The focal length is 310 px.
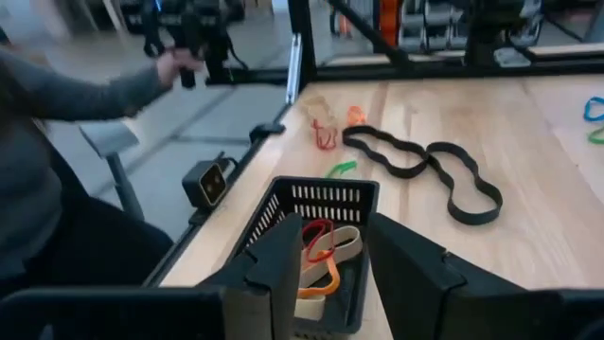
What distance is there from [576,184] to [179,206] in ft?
5.049

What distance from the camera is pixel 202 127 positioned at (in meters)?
2.296

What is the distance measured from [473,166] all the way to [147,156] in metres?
2.079

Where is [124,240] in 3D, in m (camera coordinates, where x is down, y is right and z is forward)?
(0.174, -0.440, 0.755)

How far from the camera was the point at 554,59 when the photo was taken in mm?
569

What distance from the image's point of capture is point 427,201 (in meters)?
0.346

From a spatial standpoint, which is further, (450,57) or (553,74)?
(450,57)

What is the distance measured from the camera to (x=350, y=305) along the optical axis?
0.247 metres

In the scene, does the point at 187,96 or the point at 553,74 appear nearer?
the point at 553,74

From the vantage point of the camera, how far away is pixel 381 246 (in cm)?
9.1

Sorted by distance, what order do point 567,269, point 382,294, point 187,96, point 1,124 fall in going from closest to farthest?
point 382,294
point 567,269
point 1,124
point 187,96

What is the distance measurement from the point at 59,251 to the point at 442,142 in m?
0.804

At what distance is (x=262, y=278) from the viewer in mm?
61

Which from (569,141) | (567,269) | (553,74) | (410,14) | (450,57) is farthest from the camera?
(410,14)

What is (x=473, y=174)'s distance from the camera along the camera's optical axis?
1.201 feet

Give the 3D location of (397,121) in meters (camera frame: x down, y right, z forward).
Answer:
(-0.079, 0.156, 0.504)

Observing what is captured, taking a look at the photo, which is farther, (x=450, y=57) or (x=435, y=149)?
(x=450, y=57)

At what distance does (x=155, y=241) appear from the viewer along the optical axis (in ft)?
2.559

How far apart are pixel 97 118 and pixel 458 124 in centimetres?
65.4

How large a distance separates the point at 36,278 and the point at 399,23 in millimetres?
2194

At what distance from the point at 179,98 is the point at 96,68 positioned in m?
1.399

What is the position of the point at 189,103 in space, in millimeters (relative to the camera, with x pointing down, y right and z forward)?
(-596, -1009, 2754)

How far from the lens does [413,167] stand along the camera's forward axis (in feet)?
1.234
